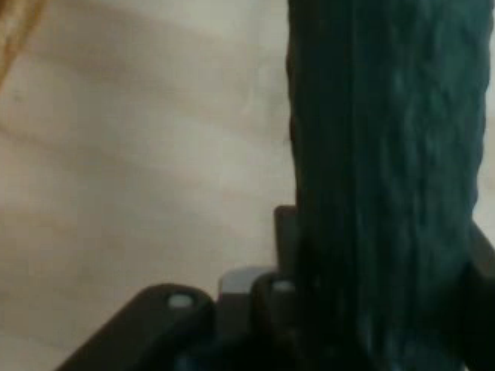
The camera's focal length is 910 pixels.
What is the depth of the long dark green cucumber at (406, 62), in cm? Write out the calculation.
True size ≈ 3.1 cm
Opposite edges: (288, 61), (489, 63)
Size in pixels = √((489 - 288)² + (63 - 61)²) = 201 px
Distance = focal length · true size / size in pixels = 910 · 3.1 / 201 = 14.0 cm
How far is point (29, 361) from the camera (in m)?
0.294
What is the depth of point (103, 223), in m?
0.296
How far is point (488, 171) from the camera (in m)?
0.300
